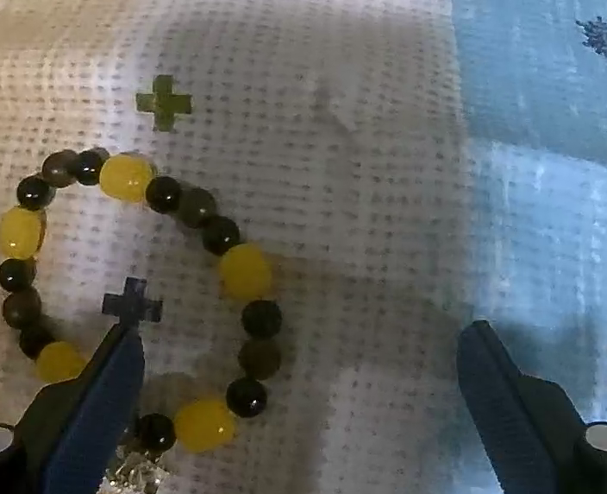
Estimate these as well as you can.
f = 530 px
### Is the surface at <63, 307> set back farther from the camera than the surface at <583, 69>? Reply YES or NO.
NO.

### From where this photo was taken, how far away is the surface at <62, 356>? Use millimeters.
~123 mm.

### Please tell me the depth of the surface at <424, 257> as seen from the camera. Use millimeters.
~126 mm.

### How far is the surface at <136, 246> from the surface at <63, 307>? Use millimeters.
~26 mm.

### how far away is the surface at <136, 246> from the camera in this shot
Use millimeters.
~133 mm.

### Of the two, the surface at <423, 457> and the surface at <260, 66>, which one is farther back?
The surface at <260, 66>.

